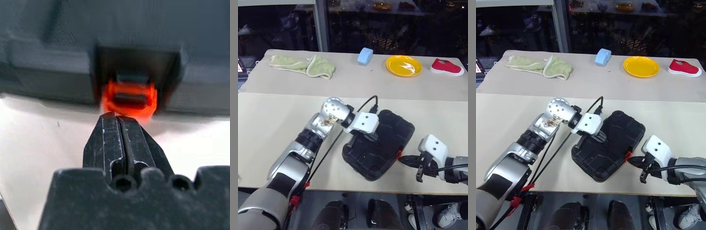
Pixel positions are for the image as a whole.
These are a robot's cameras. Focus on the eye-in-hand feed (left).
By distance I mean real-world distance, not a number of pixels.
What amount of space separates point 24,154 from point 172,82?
10.5cm

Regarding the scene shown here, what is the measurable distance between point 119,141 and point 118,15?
0.175ft

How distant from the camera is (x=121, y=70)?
8.8 cm

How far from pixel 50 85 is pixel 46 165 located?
62 mm

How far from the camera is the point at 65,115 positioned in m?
0.134

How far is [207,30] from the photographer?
0.078 metres

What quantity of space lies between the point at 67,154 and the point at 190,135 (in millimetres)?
81

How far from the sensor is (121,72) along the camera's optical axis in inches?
3.51

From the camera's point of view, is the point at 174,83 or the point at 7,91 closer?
the point at 174,83

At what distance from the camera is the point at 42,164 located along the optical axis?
0.125 metres

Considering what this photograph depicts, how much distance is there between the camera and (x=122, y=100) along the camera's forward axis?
0.095 metres

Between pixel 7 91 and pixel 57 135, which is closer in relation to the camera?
pixel 7 91

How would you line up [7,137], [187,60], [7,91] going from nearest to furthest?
[187,60]
[7,91]
[7,137]

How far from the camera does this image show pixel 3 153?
0.126 m

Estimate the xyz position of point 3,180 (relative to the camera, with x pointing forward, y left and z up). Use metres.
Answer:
(0.121, 0.074, -0.044)

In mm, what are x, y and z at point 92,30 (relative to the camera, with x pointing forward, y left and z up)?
(78, 9, 35)

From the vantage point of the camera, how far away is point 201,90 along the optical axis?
0.081 metres
